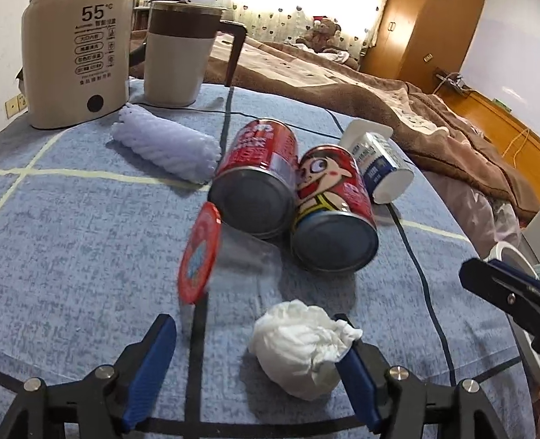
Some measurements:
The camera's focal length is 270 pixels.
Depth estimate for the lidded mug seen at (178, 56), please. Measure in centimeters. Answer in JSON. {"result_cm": 25.3}
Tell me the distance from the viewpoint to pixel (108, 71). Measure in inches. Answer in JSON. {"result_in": 8.8}
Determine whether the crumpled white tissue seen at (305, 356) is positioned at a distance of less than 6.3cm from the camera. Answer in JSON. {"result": false}
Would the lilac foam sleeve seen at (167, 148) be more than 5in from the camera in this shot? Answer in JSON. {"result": true}
